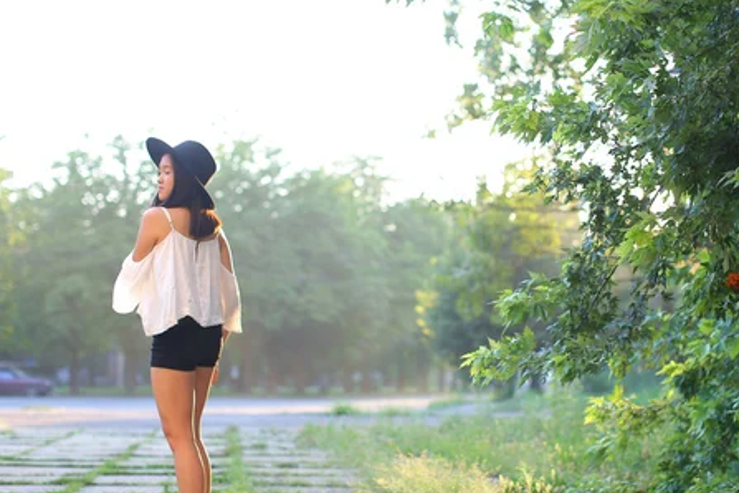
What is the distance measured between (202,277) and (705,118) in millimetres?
2329

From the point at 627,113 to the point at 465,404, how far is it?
921 inches

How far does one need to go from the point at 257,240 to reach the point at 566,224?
25.9 m

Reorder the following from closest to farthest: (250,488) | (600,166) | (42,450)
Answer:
(600,166) < (250,488) < (42,450)

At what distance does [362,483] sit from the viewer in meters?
7.06

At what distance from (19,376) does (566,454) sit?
105 feet

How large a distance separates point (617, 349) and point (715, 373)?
4.58ft

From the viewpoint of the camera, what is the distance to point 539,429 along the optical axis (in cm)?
1197

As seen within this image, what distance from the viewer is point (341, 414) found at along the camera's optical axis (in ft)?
63.1

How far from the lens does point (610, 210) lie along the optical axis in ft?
13.9

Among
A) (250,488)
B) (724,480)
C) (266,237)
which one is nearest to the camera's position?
(724,480)

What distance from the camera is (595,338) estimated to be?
4264mm

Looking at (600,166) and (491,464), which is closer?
(600,166)

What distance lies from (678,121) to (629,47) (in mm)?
522

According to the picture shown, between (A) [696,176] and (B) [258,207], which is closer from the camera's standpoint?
(A) [696,176]

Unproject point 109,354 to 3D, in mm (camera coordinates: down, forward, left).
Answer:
(5952, 56523, 14234)

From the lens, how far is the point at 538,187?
444cm

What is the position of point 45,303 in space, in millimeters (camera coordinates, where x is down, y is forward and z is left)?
(2128, 38451, 12046)

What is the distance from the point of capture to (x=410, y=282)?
4835cm

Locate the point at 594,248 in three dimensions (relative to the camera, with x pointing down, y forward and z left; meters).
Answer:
(0.01, 4.31, -0.96)

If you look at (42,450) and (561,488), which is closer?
(561,488)

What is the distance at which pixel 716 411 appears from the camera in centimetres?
542

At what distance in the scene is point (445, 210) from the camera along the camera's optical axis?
41.5 feet
